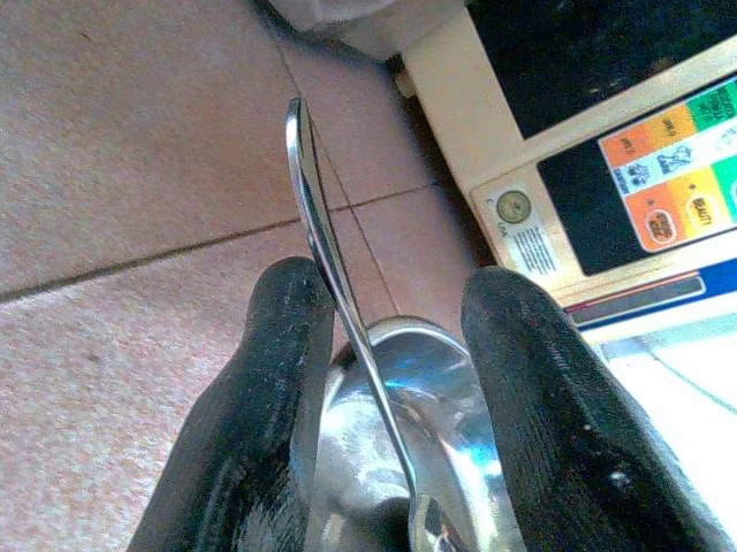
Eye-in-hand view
How far does pixel column 644, row 347 lie from the point of view of this shot?
That's 41.6 centimeters.
Estimate, in the real 3D scene, the distance from pixel column 644, row 347 to pixel column 434, row 25.
I'd say 34.0 centimeters.
What distance is pixel column 154, row 243 from the camera at?
12.0 centimeters.
I wonder if pixel column 686, row 338 is further away from the camera than pixel column 434, row 25.
yes
So how far is pixel column 686, row 338 from pixel column 373, row 170?
Estimated: 33.8 centimeters.
Checking: how far is pixel column 373, row 170 from my camera right now?
Pixel column 373, row 170 sits about 23.3 centimeters away.
